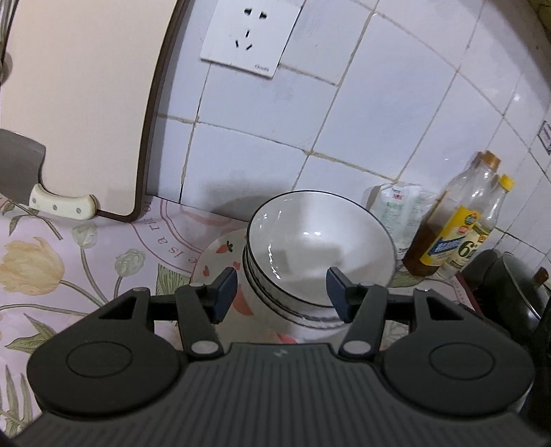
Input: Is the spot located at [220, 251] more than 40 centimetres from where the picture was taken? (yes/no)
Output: No.
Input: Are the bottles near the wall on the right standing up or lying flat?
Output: The bottles are standing upright, leaning in your tilted view.
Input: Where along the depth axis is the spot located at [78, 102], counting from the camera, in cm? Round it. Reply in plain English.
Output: The distance between the camera and the spot located at [78, 102] comes out to 20 centimetres.
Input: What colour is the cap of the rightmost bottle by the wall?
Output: Yellow
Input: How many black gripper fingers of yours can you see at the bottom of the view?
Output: You can see two black gripper fingers.
